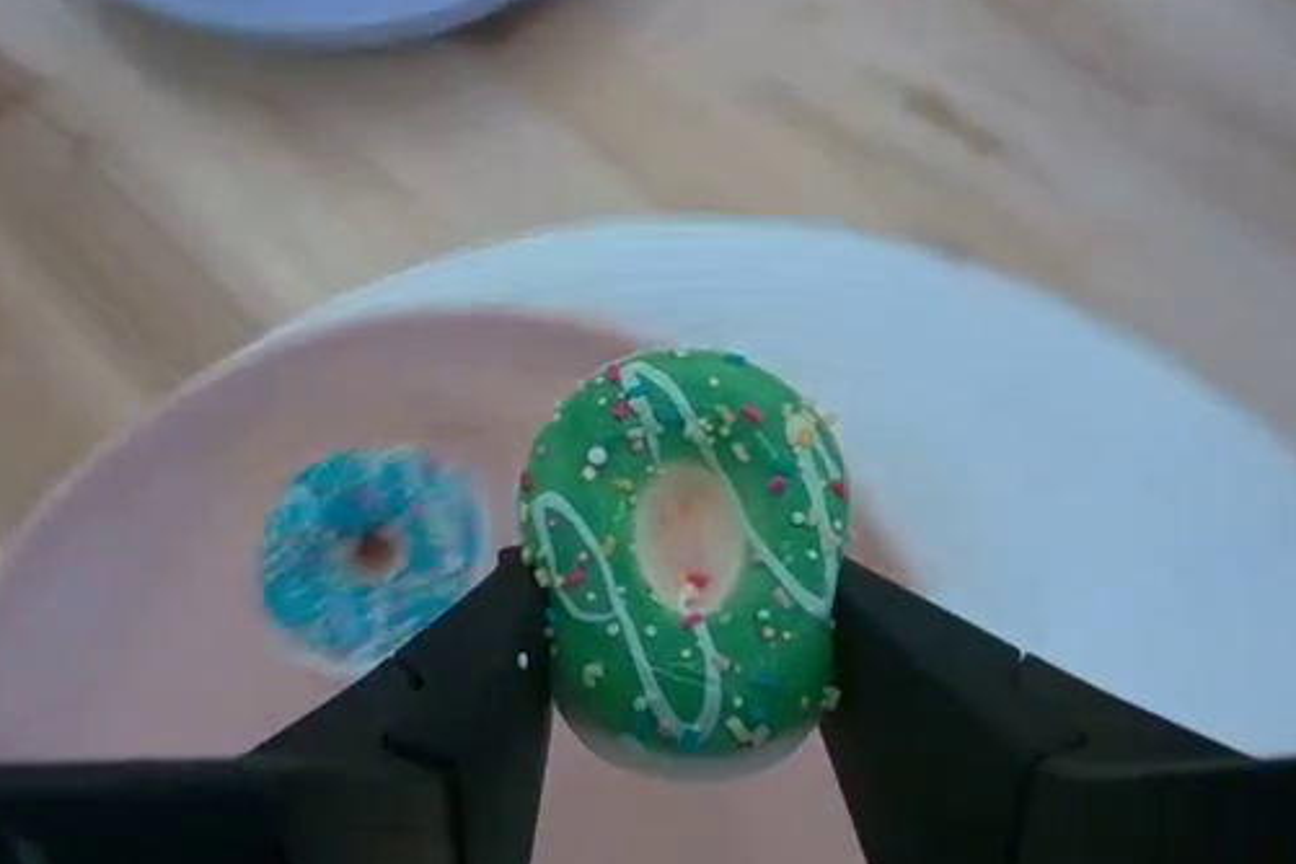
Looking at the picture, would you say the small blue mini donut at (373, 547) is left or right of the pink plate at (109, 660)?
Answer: right
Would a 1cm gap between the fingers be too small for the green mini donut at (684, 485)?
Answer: yep
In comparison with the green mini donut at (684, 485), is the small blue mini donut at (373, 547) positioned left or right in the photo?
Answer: left
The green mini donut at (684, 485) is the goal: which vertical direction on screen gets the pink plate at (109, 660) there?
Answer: up
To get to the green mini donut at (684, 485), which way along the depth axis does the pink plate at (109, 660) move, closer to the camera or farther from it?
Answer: closer
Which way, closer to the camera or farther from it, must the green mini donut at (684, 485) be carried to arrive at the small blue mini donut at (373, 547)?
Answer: farther
